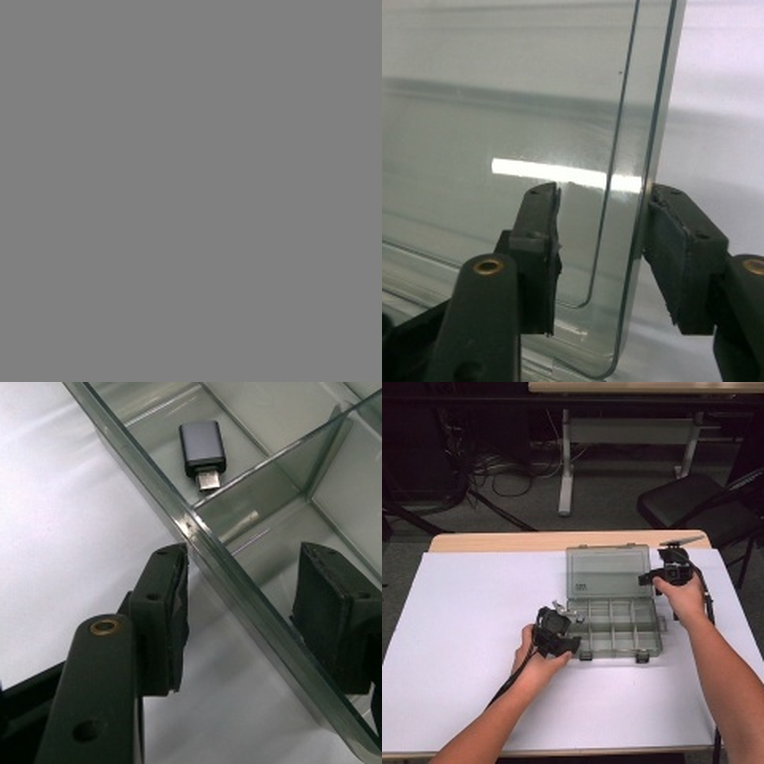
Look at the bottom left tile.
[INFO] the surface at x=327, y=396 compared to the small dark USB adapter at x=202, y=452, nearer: the surface at x=327, y=396
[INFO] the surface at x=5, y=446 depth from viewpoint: 133 millimeters
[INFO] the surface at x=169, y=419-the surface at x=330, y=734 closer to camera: the surface at x=330, y=734
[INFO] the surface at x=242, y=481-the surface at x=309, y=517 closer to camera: the surface at x=242, y=481
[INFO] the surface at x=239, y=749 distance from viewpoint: 96 millimeters
